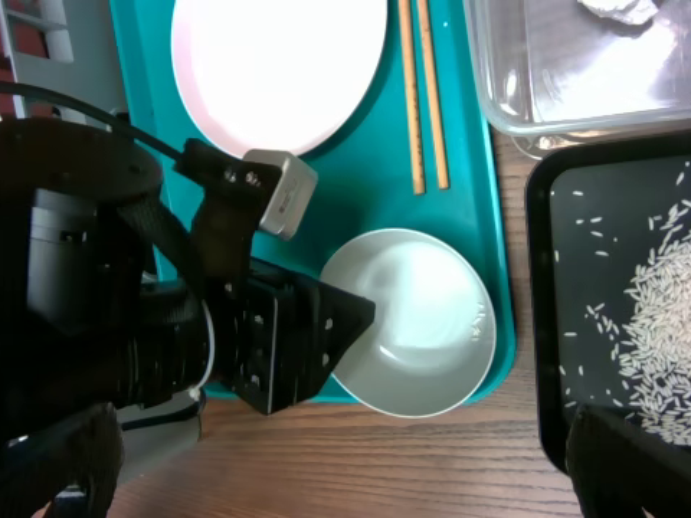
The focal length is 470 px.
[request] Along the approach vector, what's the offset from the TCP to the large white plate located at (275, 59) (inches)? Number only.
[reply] 12.3
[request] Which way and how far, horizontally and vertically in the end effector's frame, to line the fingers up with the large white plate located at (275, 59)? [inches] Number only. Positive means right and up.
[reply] [-2.1, 2.4]
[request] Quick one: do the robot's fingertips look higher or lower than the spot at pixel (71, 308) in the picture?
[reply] lower
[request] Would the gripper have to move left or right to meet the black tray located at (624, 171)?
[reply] right
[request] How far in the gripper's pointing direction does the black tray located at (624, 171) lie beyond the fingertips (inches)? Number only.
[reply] 7.4
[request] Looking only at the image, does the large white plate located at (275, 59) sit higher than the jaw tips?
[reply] yes
